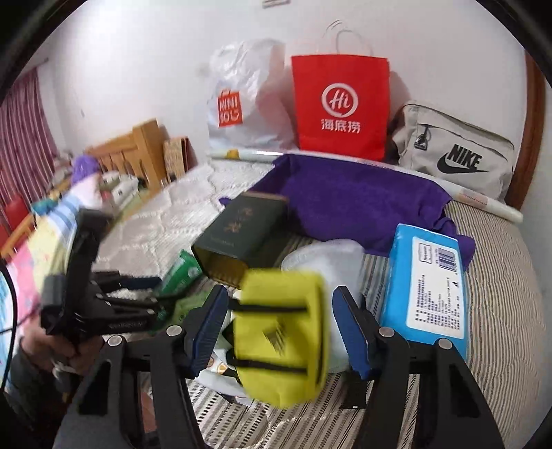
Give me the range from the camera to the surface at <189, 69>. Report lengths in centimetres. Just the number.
57.6
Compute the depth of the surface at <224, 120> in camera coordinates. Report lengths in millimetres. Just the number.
494
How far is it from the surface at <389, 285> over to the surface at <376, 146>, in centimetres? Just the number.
38.8
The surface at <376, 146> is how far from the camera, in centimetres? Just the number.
44.4
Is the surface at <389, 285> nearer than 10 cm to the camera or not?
No
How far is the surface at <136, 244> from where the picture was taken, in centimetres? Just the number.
33.5
